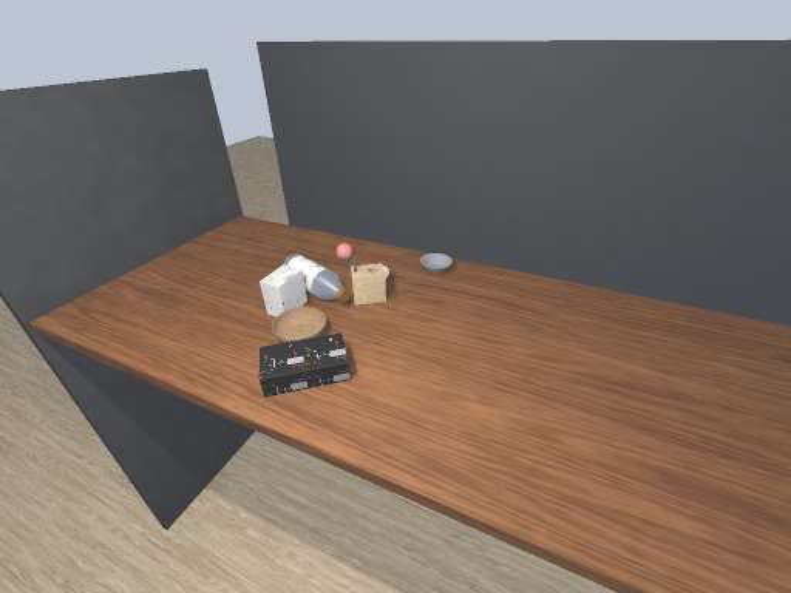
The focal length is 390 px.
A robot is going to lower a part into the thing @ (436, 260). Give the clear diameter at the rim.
0.07 meters
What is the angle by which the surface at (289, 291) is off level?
89°
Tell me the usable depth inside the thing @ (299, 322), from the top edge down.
0.03 meters
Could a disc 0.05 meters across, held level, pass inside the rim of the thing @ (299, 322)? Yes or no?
yes
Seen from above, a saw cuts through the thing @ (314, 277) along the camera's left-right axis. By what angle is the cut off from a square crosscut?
47°
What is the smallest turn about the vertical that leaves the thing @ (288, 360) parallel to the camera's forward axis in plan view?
76°
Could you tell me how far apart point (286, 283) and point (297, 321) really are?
0.08 meters
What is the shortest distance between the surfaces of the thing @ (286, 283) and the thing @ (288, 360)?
0.13 meters
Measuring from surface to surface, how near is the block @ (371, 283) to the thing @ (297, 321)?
0.09 meters
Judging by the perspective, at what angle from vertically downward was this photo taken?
56°
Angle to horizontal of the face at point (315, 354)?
0°
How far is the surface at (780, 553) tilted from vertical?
90°
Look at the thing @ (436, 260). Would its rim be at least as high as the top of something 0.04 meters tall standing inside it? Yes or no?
no
